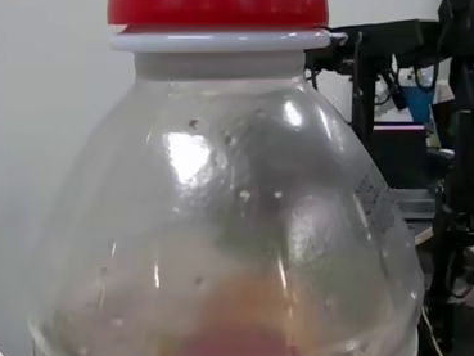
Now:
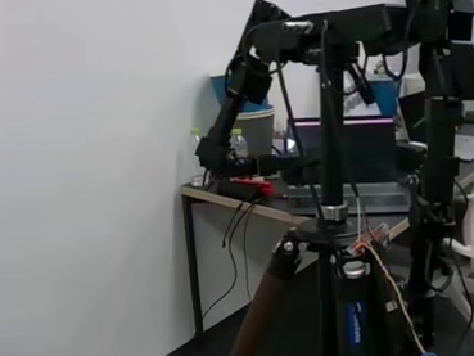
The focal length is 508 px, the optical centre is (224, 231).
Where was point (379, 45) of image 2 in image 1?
[411, 58]
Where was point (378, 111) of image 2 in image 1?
[410, 117]
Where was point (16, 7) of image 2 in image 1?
[61, 6]
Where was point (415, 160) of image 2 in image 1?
[444, 167]
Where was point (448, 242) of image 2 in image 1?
out of view
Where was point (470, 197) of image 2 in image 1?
out of view
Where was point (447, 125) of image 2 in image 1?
out of view
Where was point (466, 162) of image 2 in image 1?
out of view
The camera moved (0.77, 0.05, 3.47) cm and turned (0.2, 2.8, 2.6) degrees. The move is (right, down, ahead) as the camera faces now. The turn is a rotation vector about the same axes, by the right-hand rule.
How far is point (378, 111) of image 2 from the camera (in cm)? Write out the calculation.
Same point in image 1: (410, 117)
Lens distortion: small
Without the rotation = (410, 117) rotated by (-0.2, -2.8, -2.6) degrees = (377, 113)
Shift in y = 113 - 111 = 2 px, too small to triangulate
Depth by eye ≈ 229.0 cm
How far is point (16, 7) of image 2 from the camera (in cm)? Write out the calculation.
Same point in image 1: (61, 6)
Lens distortion: small
Without the rotation = (61, 6) rotated by (-0.2, -2.8, -2.6) degrees = (23, 12)
Shift in x = 23 - 16 = 7 px, too small to triangulate
Depth by eye ≈ 129.5 cm
